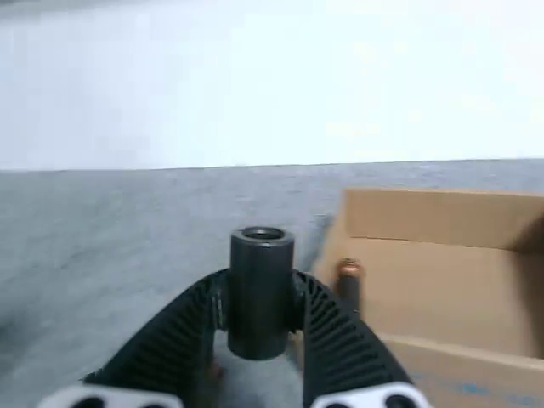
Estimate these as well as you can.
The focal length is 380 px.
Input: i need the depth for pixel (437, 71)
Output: 0.397 metres
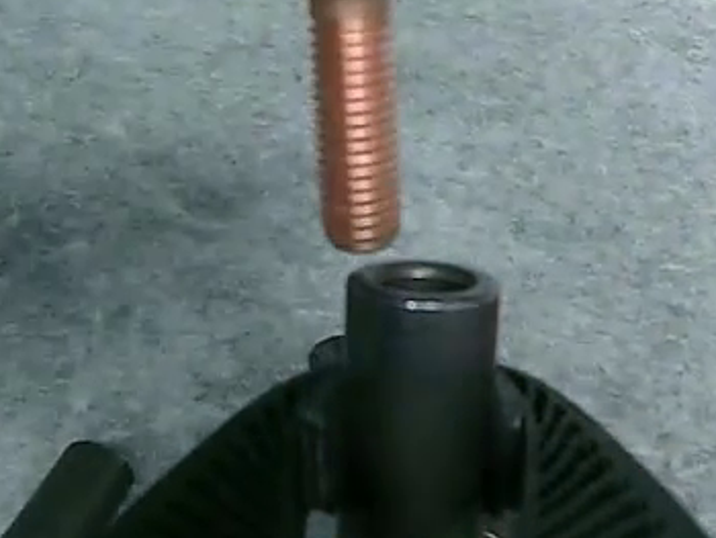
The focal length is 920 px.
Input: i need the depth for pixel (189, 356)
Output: 0.265 metres
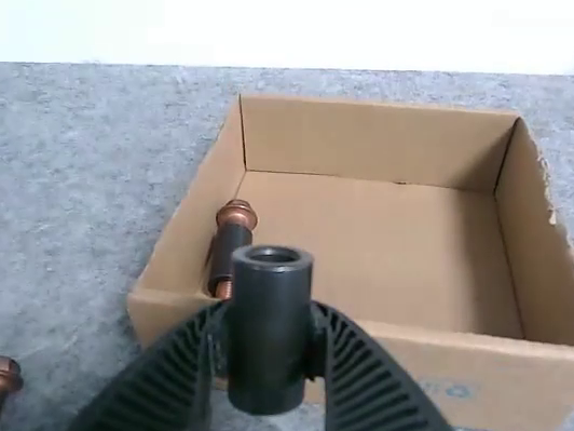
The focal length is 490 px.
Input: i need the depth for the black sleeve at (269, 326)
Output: 0.112 metres
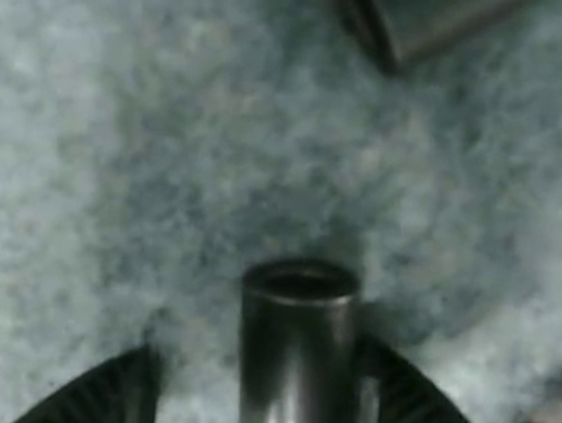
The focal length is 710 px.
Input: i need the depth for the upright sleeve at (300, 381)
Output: 0.107 metres
